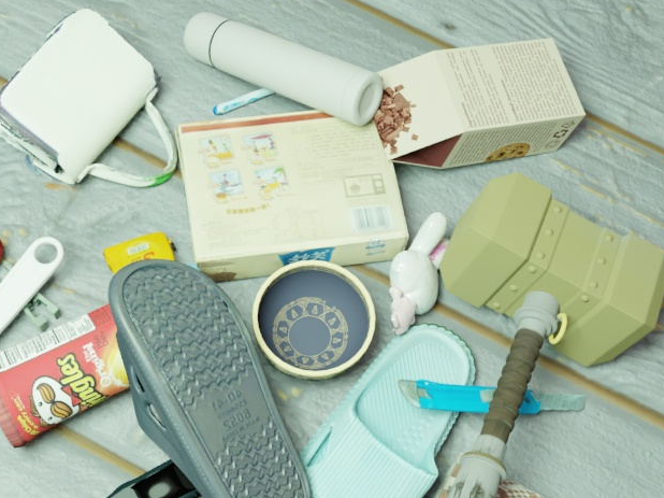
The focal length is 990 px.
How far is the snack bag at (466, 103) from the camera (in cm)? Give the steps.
Edge pixels: (374, 121), (576, 89)
True size across the view ≈ 20.8 cm
Apparent size = √((576 - 374)² + (121 - 89)²) = 205 px
Distance = focal length × true size / apparent size = 990 × 20.8 / 205 = 100.4 cm
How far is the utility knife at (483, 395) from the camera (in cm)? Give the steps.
Edge pixels: (400, 390), (584, 408)
True size across the view ≈ 17.0 cm
Apparent size = √((584 - 400)² + (408 - 390)²) = 185 px
Distance = focal length × true size / apparent size = 990 × 17.0 / 185 = 91.0 cm
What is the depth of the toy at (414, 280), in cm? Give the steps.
Edge pixels: (423, 221), (409, 328)
True size across the view ≈ 10.4 cm
Apparent size = √((423 - 409)² + (328 - 221)²) = 108 px
Distance = focal length × true size / apparent size = 990 × 10.4 / 108 = 95.3 cm
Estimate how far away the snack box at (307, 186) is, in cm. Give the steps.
Edge pixels: (185, 195), (400, 195)
True size across the view ≈ 21.3 cm
Apparent size = 400 - 185 = 215 px
Distance = focal length × true size / apparent size = 990 × 21.3 / 215 = 98.1 cm
